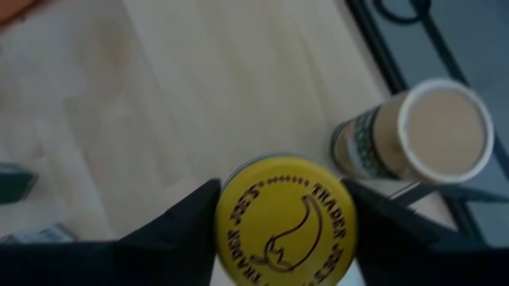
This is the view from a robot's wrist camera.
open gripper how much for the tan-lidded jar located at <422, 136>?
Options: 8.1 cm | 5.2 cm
5.2 cm
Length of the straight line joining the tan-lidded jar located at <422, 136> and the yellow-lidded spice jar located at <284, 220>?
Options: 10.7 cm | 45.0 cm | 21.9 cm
10.7 cm
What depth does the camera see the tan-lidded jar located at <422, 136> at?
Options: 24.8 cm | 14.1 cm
14.1 cm
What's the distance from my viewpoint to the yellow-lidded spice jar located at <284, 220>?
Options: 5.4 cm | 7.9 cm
7.9 cm
